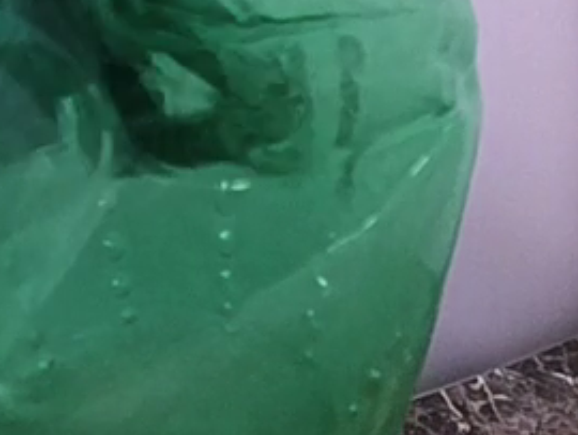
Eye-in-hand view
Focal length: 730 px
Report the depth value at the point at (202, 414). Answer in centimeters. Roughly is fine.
6 cm
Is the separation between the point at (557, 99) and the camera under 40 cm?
nope
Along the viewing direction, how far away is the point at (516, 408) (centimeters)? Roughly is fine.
66 cm
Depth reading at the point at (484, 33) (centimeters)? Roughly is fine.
65 cm
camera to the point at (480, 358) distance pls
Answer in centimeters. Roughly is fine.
77 cm
